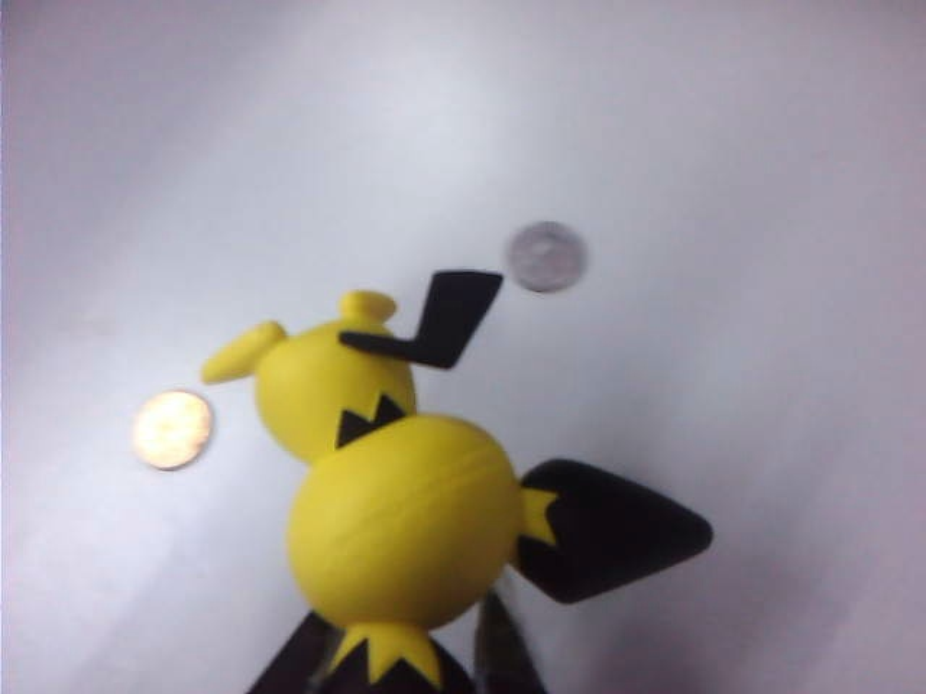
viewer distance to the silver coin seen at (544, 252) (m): 0.16
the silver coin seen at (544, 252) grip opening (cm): 2
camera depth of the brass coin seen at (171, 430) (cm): 17
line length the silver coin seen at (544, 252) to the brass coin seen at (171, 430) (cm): 10
